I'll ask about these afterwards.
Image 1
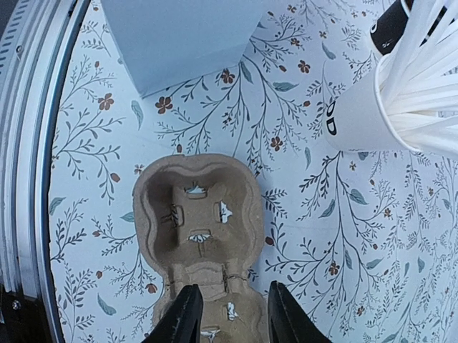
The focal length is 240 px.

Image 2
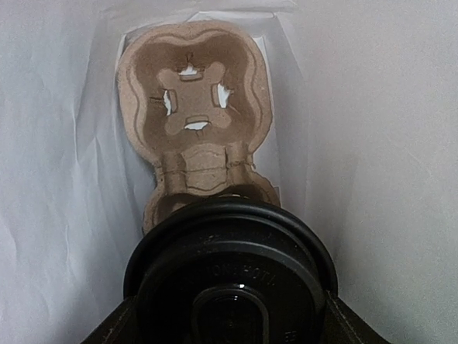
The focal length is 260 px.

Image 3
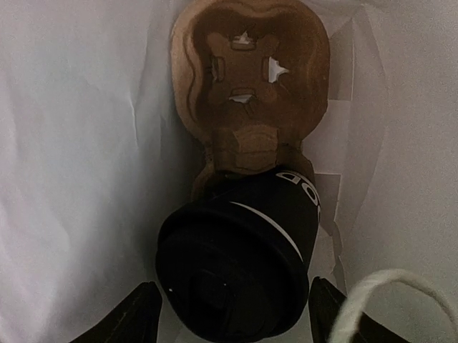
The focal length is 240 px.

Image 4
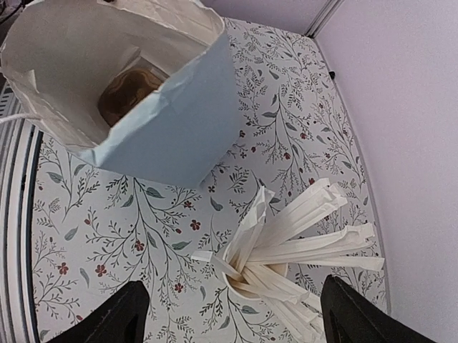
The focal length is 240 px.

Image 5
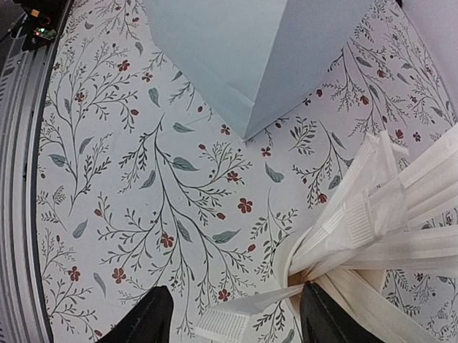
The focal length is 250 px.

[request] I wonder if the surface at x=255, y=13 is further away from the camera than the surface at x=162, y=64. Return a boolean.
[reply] False
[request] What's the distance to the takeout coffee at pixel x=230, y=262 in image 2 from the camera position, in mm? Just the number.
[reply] 74
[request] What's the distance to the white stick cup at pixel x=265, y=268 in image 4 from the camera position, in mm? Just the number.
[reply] 289
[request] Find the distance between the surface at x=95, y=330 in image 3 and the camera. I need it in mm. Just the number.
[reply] 54
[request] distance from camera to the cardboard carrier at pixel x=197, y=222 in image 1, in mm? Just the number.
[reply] 231
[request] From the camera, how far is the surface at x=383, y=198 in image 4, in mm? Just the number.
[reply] 518
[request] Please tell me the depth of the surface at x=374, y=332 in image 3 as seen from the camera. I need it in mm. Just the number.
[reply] 50
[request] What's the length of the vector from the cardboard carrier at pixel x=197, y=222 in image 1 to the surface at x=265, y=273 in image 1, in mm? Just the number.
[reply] 91
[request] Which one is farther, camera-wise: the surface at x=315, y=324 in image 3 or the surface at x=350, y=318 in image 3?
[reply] surface at x=315, y=324 in image 3
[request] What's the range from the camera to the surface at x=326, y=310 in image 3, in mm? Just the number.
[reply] 74
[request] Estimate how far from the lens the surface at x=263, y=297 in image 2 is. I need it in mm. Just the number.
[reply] 74
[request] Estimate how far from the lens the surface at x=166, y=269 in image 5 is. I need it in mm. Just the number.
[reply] 257
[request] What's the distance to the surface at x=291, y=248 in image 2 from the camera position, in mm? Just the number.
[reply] 79
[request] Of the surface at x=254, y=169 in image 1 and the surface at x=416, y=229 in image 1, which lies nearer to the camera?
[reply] surface at x=254, y=169 in image 1
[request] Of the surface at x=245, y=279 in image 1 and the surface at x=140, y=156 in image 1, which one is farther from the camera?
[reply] surface at x=140, y=156 in image 1
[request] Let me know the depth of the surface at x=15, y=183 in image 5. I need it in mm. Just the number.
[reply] 267
